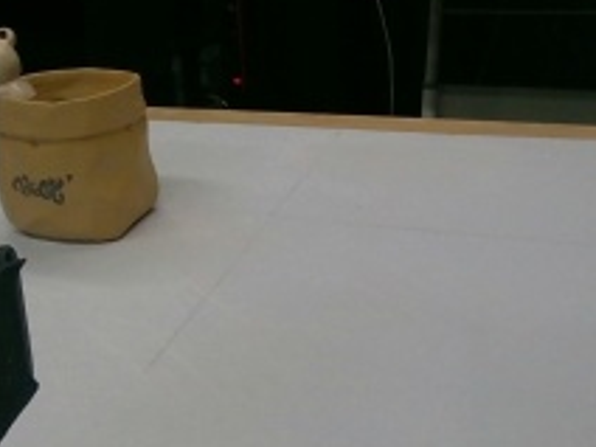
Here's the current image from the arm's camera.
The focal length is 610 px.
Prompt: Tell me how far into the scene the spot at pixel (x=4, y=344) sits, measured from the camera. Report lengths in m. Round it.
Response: 0.08m.

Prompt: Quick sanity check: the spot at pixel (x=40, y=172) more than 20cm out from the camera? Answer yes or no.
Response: Yes.

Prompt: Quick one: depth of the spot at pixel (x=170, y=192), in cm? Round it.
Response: 37cm.

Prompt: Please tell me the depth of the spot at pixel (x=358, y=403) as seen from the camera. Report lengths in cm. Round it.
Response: 21cm.

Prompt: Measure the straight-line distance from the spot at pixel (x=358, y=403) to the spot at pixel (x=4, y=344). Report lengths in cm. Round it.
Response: 15cm.

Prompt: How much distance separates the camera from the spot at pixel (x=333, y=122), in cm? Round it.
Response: 54cm.

